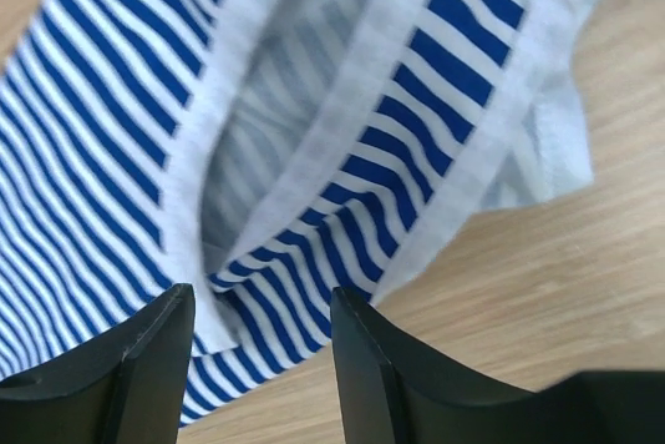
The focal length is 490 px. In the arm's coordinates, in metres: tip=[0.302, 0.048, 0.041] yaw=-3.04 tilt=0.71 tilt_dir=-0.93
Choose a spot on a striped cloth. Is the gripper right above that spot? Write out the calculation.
Striped cloth: at (250, 126)
Where the gripper would land: (277, 285)
Error right in the image ≈ -0.008 m
Error up in the image ≈ 0.051 m
Image right, in the arm's axes = (cos(yaw), sin(yaw)) = (cos(-3.04), sin(-3.04)) = (-0.995, -0.101)
Image up, in the arm's axes = (-sin(yaw), cos(yaw)) = (0.101, -0.995)
Move = error right × image right + error up × image up = -0.008 × (-0.995, -0.101) + 0.051 × (0.101, -0.995) = (0.013, -0.050) m
Target = tip + move = (0.302, 0.048) + (0.013, -0.050) = (0.315, -0.002) m
Distance to move = √(0.013² + (-0.050)²) = 0.052 m
Lined up (within 0.02 m)? 0.052 ≥ 0.02, so no
